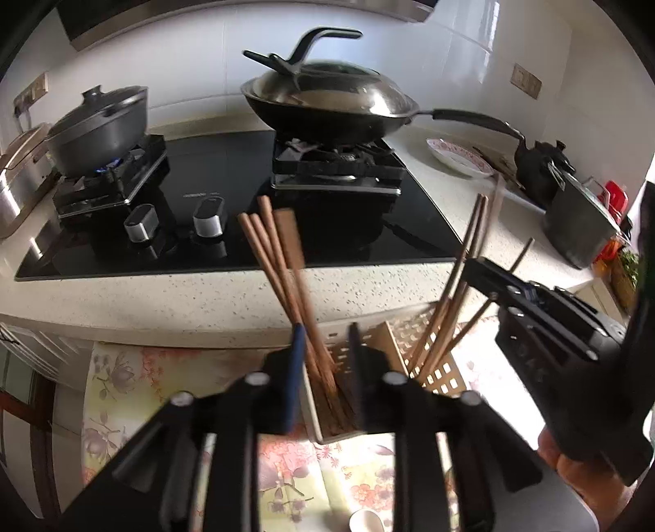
Q1. Is there a perforated holder in view? Answer yes or no.
A1. Yes.

Q2. I need the actual distance from point (440, 334) to point (138, 199), not the on-screen one. Use cm. Just the number.
A2. 47.5

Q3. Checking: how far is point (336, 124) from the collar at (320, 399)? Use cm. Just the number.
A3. Collar not found.

